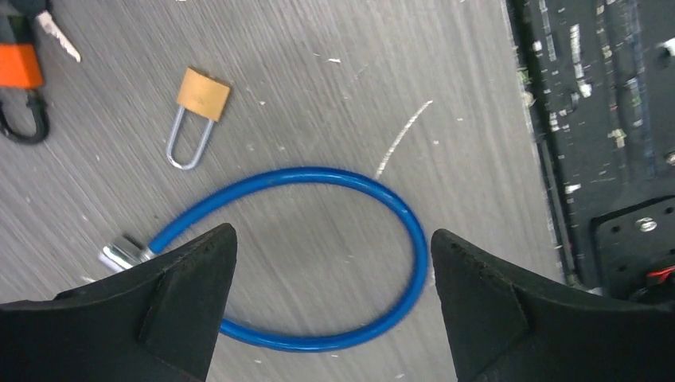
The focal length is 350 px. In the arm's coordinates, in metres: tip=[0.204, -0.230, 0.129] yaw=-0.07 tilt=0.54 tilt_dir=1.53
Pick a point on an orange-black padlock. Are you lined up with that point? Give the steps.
Orange-black padlock: at (20, 67)
Spot straight below the gripper: (336, 169)
Error right in the picture ~ -0.198 m
Error up in the picture ~ 0.071 m
Picture right, in the arm's axes = (cos(yaw), sin(yaw)) = (cos(-0.07), sin(-0.07)) = (0.998, -0.070)
Picture up, in the arm's axes = (-sin(yaw), cos(yaw)) = (0.070, 0.998)
Move = error right * picture right + error up * picture up = -0.198 * (0.998, -0.070) + 0.071 * (0.070, 0.998) = (-0.193, 0.085) m
Target = tip + move = (0.204, -0.230) + (-0.193, 0.085) = (0.011, -0.145) m
Length of the move = sqrt((-0.193)**2 + 0.085**2) = 0.211 m
Lined up (within 0.02 m)? 0.211 >= 0.02, so no
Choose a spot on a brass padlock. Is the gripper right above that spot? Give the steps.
Brass padlock: at (204, 91)
Spot straight below the gripper: (336, 169)
Error right in the picture ~ -0.087 m
Error up in the picture ~ 0.056 m
Picture right, in the arm's axes = (cos(yaw), sin(yaw)) = (cos(-0.07), sin(-0.07)) = (0.998, -0.070)
Picture up, in the arm's axes = (-sin(yaw), cos(yaw)) = (0.070, 0.998)
Move = error right * picture right + error up * picture up = -0.087 * (0.998, -0.070) + 0.056 * (0.070, 0.998) = (-0.083, 0.062) m
Target = tip + move = (0.204, -0.230) + (-0.083, 0.062) = (0.121, -0.168) m
Length of the move = sqrt((-0.083)**2 + 0.062**2) = 0.104 m
Lined up (within 0.02 m)? 0.104 >= 0.02, so no
